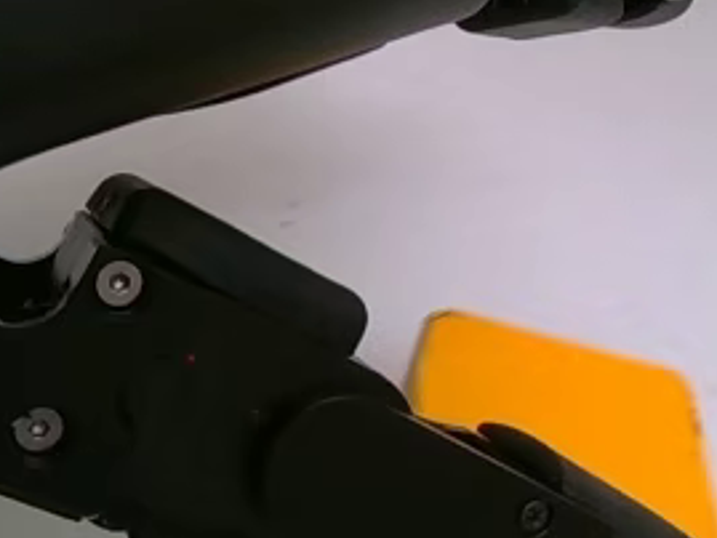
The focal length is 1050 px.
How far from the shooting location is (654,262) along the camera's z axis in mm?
275

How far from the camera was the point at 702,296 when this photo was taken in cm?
26.9

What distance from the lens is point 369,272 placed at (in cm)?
24.5

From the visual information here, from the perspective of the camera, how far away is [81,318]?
0.083m

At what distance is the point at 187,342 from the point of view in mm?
87

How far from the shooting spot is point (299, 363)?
9.1 centimetres

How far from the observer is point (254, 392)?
0.090 meters

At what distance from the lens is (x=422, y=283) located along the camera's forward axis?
24.6 centimetres
